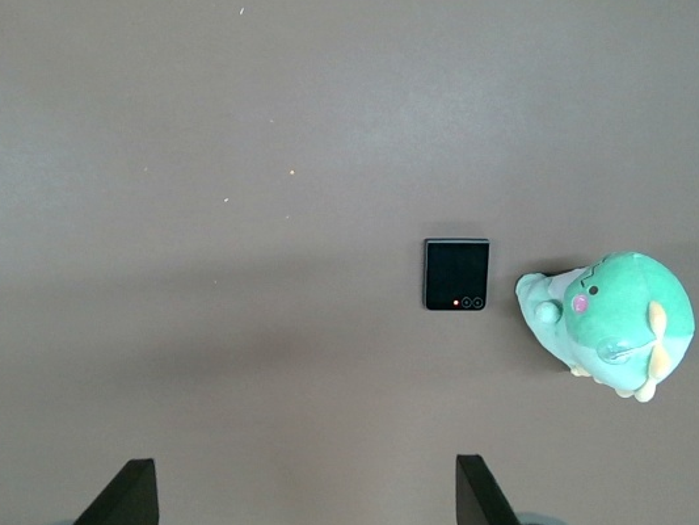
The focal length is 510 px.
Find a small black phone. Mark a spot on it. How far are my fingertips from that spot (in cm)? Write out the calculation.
Where the fingertips would meet: at (306, 466), depth ≈ 16.4 cm
Small black phone: at (455, 260), depth ≈ 58.4 cm
Forward = object depth - fingertip depth = 58.4 - 16.4 = 42.0 cm
Right of the fingertips ≈ 14.3 cm
Down from the fingertips ≈ -8.4 cm
Straight-line distance = √(forward² + right² + down²) = √(42.0² + 14.3² + (-8.4)²) = 45.2 cm
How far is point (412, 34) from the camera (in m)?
0.546
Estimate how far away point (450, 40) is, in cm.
54.5
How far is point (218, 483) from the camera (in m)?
0.657
